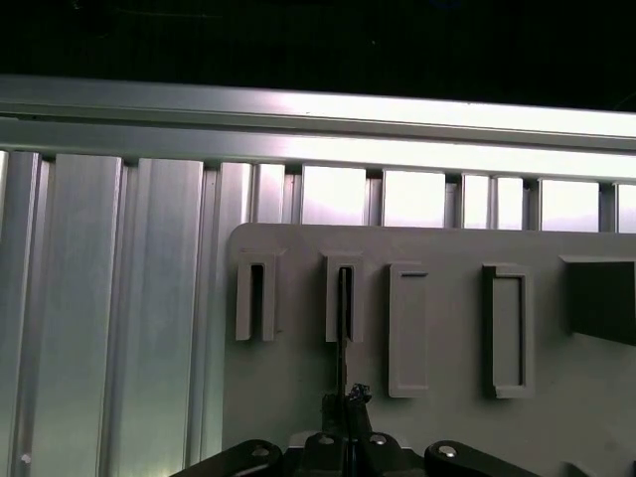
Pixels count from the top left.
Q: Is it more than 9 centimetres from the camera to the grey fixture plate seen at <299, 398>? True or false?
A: True.
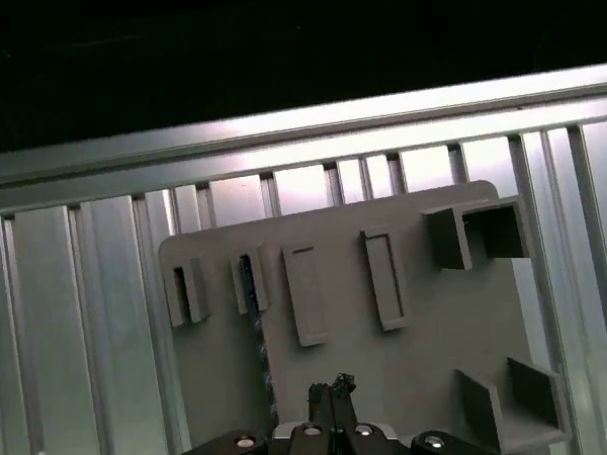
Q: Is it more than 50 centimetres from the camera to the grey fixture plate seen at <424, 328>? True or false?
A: False.
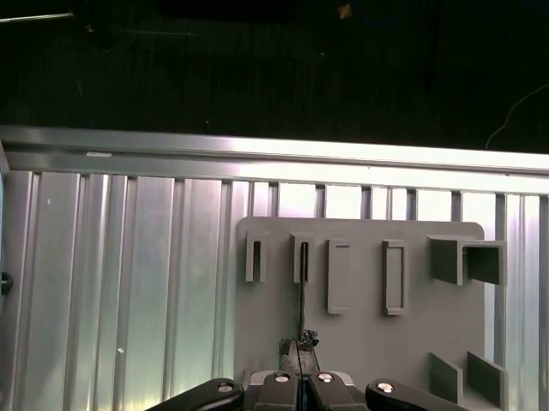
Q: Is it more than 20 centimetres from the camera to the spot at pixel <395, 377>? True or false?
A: True.
